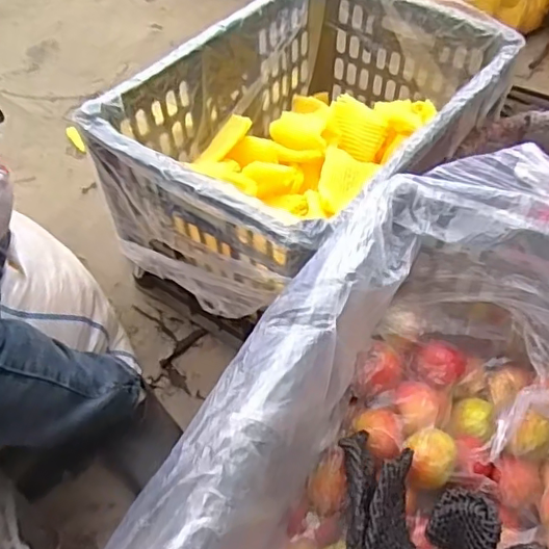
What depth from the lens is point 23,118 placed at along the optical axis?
1143 millimetres

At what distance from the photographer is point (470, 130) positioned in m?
0.795

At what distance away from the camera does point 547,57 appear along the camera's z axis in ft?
4.199

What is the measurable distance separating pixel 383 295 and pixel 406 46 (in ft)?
1.682

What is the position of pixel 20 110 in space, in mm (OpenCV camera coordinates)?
(-474, -305, 1156)

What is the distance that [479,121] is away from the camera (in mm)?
818

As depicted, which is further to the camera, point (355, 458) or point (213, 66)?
point (213, 66)

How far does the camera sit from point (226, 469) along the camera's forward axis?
0.414m

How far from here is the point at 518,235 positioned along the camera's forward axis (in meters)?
0.564

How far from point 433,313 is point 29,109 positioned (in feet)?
2.866

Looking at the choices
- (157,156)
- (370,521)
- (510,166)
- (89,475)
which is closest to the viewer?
(370,521)

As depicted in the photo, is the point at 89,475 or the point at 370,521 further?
the point at 89,475

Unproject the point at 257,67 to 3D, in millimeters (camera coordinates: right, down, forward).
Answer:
(-24, -308, 898)

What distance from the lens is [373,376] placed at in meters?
0.623

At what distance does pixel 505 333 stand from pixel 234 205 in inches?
13.80

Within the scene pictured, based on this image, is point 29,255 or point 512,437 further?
point 29,255

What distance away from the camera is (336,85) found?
1.039 metres

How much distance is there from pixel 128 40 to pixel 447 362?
1.044 meters

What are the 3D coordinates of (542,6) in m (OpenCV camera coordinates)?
(0.591, -0.590, 1.291)

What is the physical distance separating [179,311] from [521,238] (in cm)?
50.5

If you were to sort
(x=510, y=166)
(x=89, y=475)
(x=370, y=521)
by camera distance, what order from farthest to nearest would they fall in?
(x=89, y=475) > (x=510, y=166) > (x=370, y=521)

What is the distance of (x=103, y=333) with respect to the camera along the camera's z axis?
31.30 inches

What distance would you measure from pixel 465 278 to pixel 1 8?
1339mm
